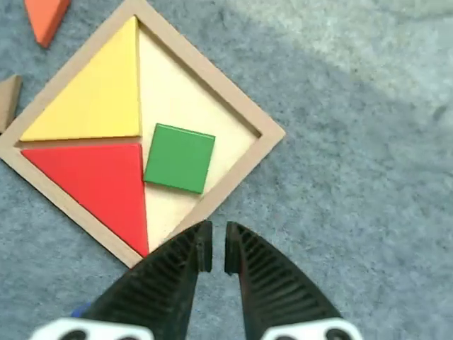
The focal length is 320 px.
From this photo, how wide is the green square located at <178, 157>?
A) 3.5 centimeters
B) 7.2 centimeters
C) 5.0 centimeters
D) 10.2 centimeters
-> A)
